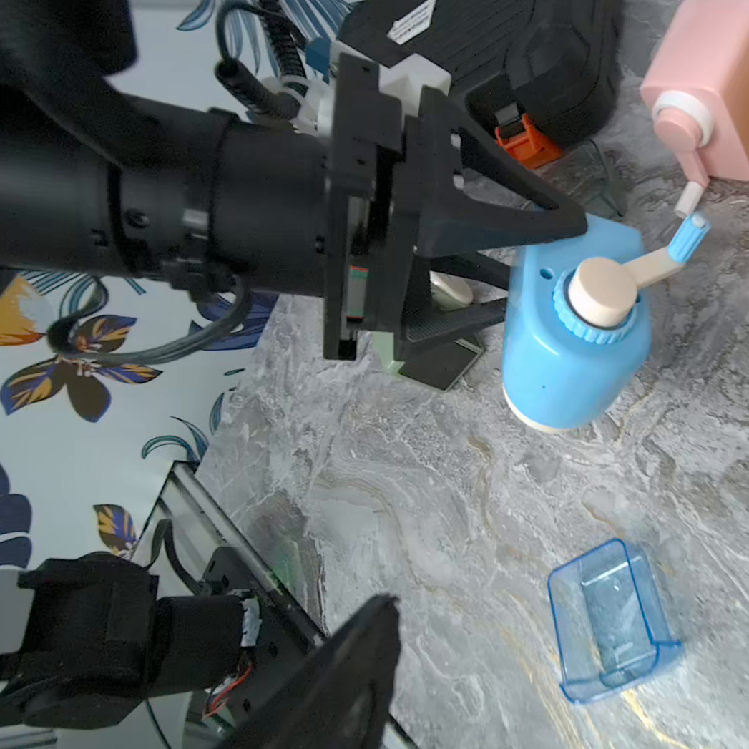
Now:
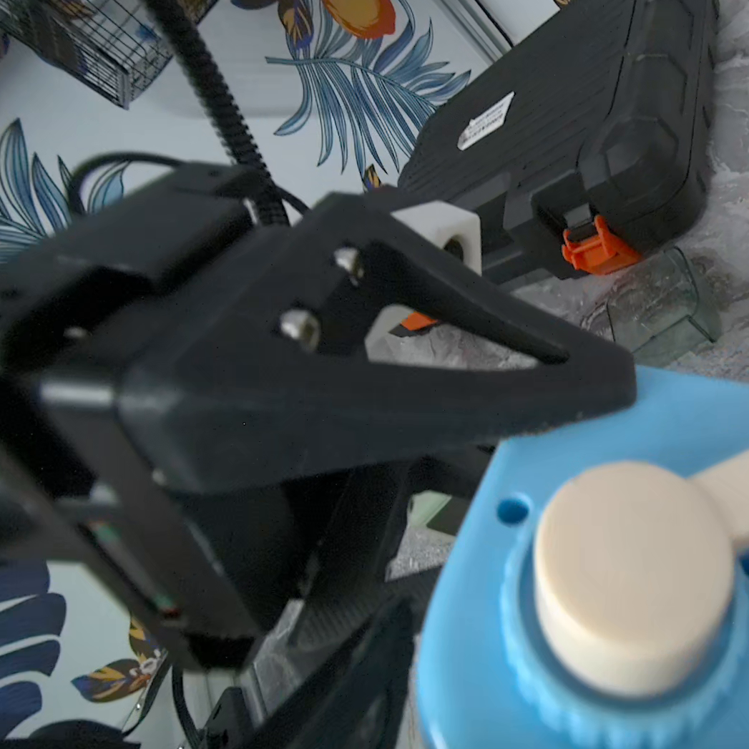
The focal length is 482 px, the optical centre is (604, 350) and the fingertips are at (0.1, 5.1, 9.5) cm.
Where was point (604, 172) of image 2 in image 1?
[528, 73]
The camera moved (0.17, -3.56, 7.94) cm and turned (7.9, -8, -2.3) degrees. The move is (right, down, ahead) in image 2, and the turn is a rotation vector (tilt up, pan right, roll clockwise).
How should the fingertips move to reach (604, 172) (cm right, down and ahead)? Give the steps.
Same point in image 1: (528, 73)
Lens distortion: small, but non-square pixels can throw off triangulation
Depth by eye ≈ 28.9 cm
Right of the camera ≈ 0.0 cm
Down from the camera ≈ -10.0 cm
Offset = (right, down, depth) - fingertips = (0.0, -10.0, 28.9) - (0.1, 5.1, 9.5) = (-0.1, -15.1, 19.4) cm
Between the fingers? no
